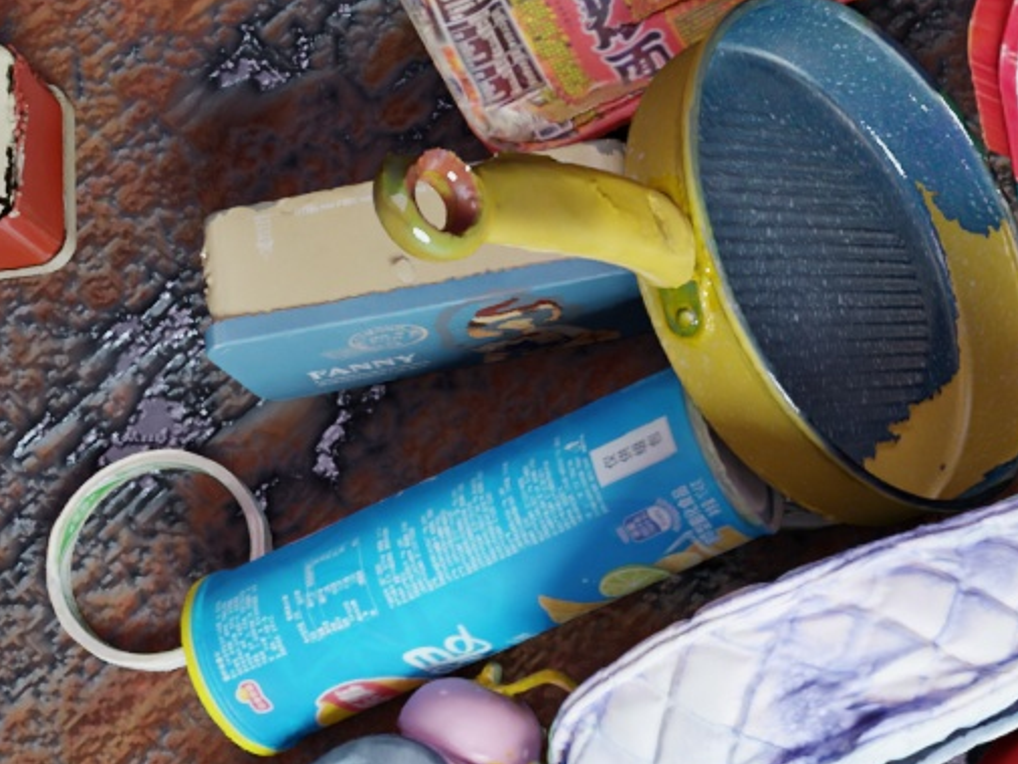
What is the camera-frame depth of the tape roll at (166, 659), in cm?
72.5
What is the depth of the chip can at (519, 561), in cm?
66.4
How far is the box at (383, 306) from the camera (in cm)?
71.7
